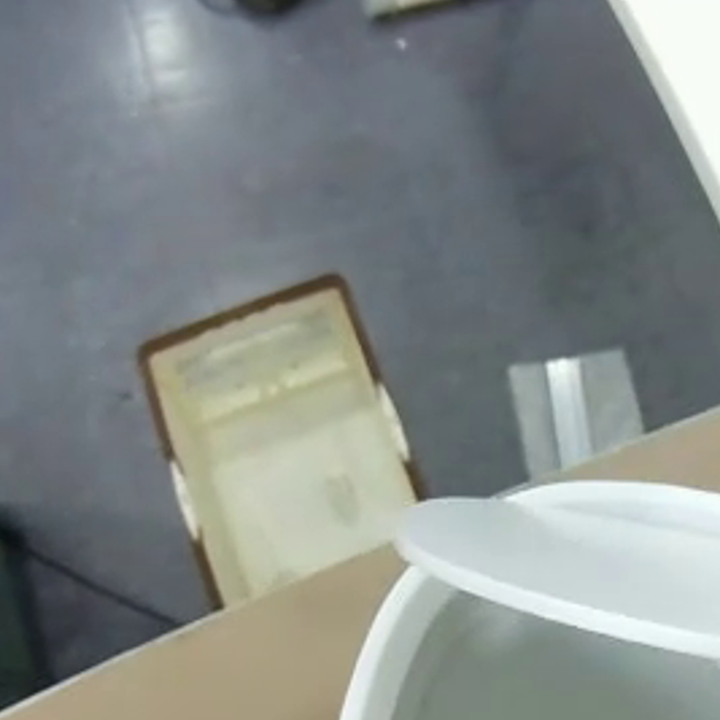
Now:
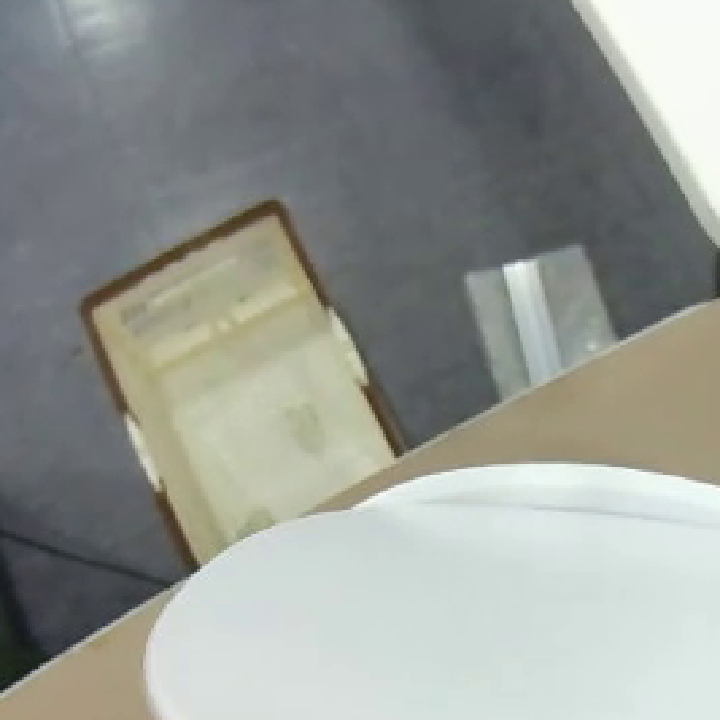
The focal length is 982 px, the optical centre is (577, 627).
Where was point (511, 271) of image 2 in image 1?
[553, 367]
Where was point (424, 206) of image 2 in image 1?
[476, 296]
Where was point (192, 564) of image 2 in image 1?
[220, 607]
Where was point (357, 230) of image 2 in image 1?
[410, 312]
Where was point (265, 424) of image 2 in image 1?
[305, 489]
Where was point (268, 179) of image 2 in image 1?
[329, 254]
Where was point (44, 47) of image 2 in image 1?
[125, 95]
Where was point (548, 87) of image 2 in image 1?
[605, 193]
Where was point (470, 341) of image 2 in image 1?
[509, 430]
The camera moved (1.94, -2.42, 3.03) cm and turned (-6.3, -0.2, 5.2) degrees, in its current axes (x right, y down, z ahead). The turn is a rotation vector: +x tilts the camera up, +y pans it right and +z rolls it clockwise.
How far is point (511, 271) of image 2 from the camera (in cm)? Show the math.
Same point in image 1: (553, 367)
Lens distortion: too large to triangulate
Depth ≈ 117.8 cm
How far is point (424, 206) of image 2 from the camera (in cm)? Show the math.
Same point in image 1: (476, 296)
Lens distortion: too large to triangulate
Depth ≈ 117.3 cm
